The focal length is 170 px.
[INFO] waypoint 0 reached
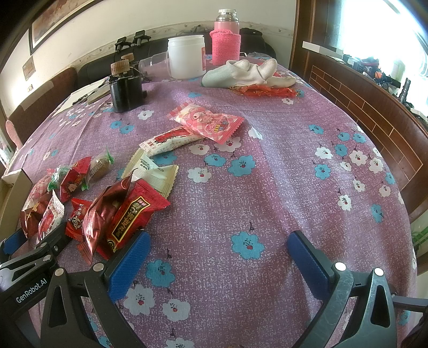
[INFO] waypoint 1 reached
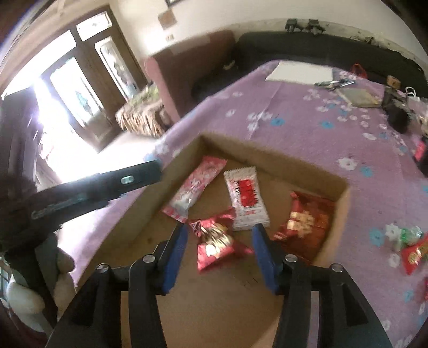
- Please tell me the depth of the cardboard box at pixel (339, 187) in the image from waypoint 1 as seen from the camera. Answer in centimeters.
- 12.8 cm
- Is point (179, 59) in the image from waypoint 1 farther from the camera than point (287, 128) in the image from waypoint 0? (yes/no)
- yes
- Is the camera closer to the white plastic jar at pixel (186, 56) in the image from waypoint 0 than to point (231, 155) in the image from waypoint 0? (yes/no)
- no
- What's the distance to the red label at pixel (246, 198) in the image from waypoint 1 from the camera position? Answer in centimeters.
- 16.9 cm
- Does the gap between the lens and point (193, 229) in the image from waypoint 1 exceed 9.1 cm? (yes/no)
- yes
